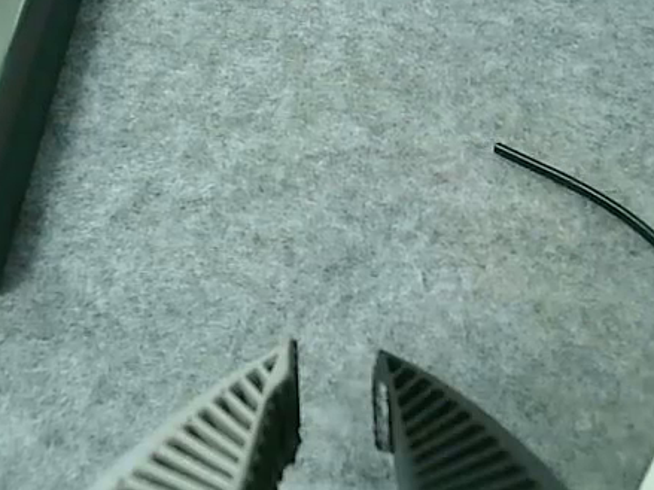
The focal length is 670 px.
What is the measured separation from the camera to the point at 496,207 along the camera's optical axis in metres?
0.22

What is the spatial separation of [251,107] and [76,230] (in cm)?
7.2

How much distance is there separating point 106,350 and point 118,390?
1.3 cm

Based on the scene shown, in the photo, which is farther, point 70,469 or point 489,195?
point 489,195

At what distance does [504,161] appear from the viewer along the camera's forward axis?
9.15 inches

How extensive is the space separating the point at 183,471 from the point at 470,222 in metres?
0.15

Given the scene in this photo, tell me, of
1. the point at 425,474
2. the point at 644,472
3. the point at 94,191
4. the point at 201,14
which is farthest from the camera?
the point at 201,14

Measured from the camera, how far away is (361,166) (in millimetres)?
231

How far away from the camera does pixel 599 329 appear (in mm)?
205

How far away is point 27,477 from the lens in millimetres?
188

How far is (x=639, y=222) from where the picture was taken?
8.63 inches

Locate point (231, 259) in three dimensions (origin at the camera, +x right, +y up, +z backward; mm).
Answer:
(-30, -5, -215)

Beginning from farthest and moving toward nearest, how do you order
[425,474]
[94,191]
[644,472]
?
[94,191], [644,472], [425,474]

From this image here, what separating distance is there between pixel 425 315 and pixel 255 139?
8.6 centimetres

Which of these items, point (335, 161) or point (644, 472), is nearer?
point (644, 472)

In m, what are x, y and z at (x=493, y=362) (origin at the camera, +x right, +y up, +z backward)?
(0.050, -0.036, -0.201)

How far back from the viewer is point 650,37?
0.26 m

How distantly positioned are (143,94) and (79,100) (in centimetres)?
2.2

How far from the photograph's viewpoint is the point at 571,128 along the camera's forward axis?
0.24m

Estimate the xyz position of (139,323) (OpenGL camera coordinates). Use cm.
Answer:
(-5.6, -2.4, -20.7)

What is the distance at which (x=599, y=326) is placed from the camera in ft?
0.67

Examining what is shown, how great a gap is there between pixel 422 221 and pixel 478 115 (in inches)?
1.93
